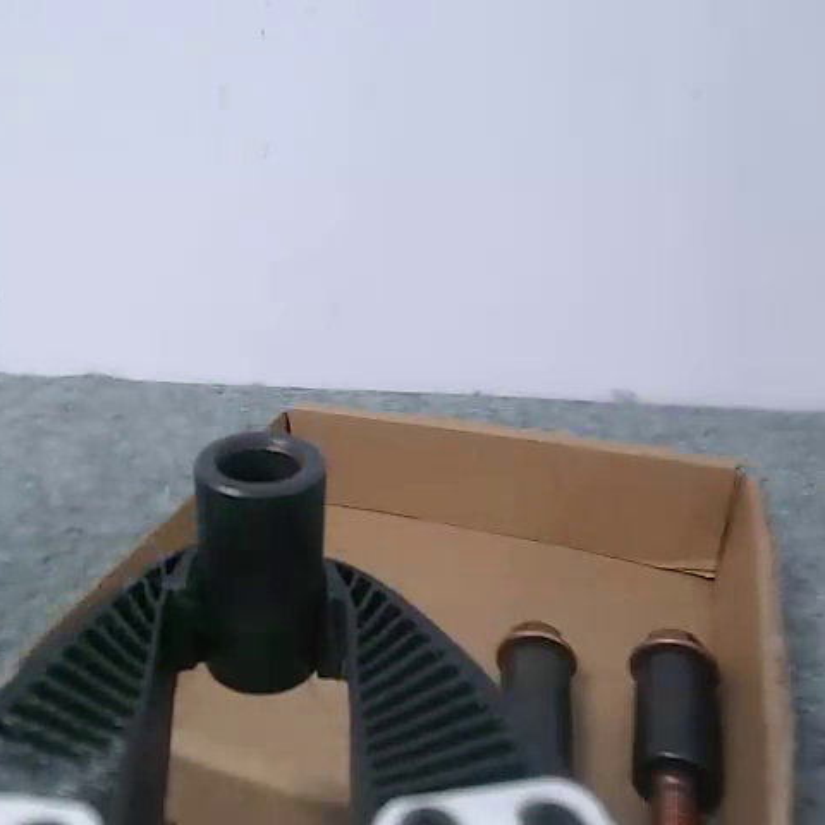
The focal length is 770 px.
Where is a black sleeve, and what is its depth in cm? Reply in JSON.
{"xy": [256, 557], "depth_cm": 10.5}
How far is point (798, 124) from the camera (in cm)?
30.4
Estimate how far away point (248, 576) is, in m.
0.11
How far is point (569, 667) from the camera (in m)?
0.20
